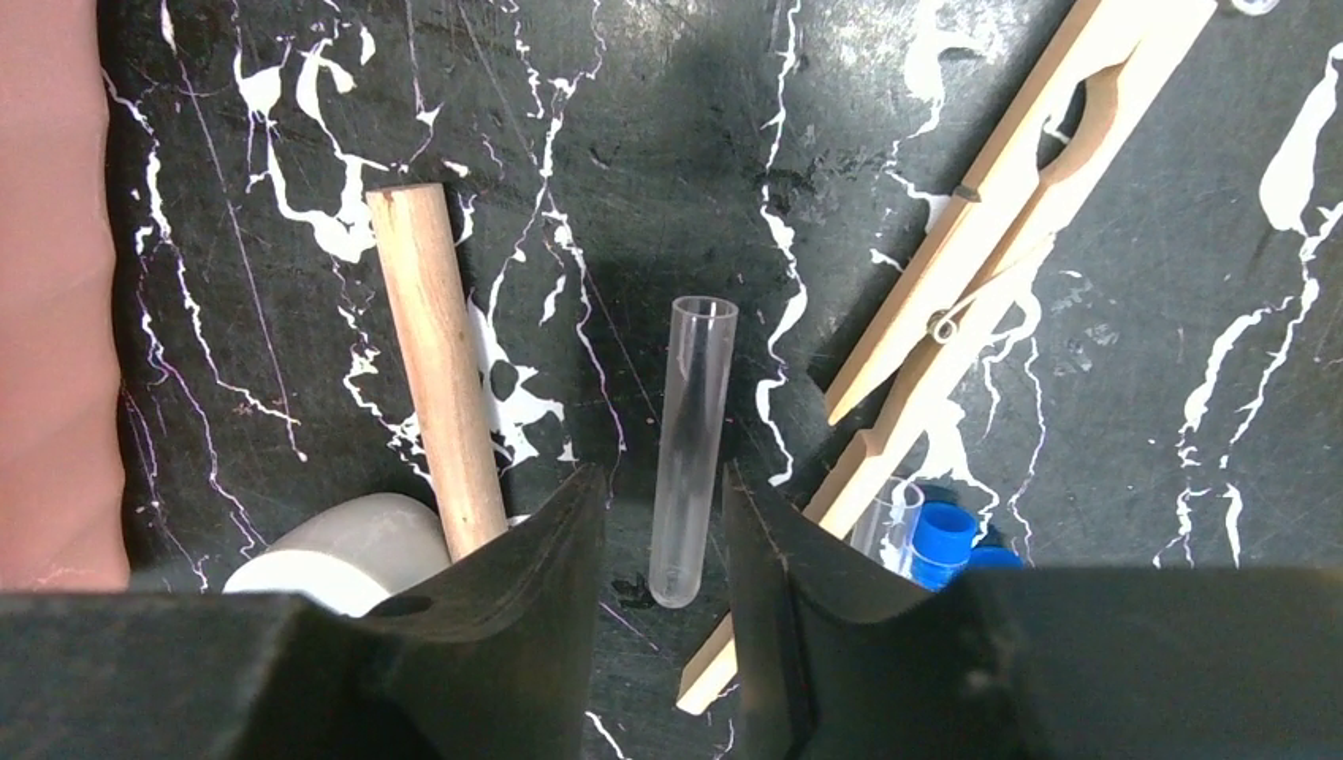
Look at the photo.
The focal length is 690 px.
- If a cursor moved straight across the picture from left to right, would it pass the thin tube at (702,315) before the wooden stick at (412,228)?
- No
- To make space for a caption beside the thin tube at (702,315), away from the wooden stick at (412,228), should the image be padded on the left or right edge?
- Right
